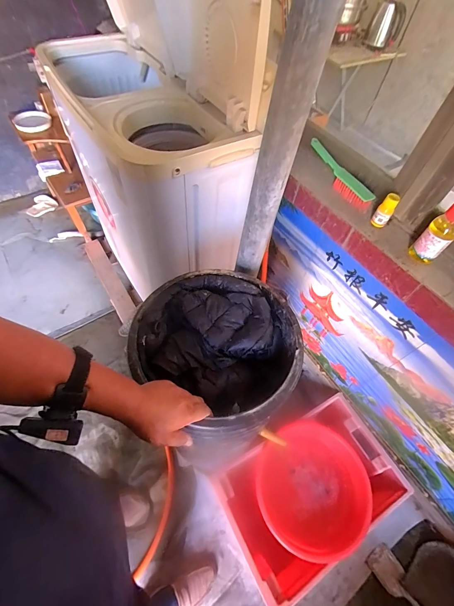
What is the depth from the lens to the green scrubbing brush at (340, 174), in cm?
76.7
